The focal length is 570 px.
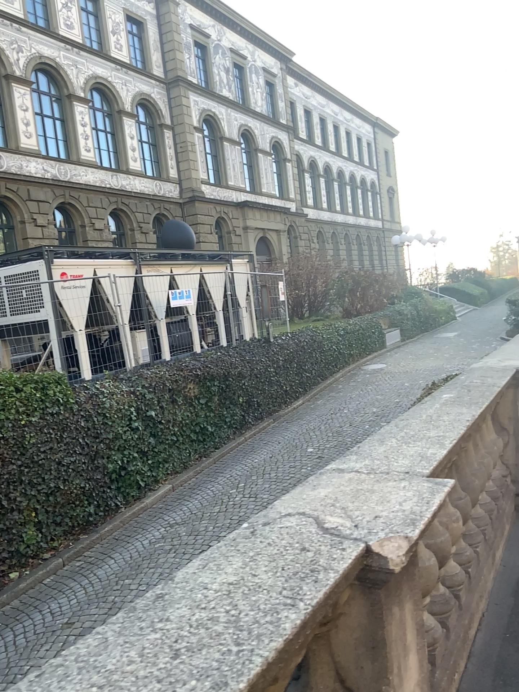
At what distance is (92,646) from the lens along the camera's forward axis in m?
0.95

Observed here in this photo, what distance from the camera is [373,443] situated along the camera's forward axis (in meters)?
2.10

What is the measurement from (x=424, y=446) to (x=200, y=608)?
1.25 meters

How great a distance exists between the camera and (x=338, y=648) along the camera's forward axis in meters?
1.47

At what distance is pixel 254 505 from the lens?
1.56 m

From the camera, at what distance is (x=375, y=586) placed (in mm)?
1414

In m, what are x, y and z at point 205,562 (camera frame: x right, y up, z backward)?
(-0.11, -0.48, -1.22)

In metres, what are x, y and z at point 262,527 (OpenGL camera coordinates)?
(0.01, -0.45, -1.37)

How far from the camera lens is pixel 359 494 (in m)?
1.57

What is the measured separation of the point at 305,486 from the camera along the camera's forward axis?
65.7 inches

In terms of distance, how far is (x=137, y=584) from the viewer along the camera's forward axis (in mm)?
1180

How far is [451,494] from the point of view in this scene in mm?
2877

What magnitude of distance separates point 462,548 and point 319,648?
1.65 meters

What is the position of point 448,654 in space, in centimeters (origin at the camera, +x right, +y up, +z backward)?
(76, -126, -228)
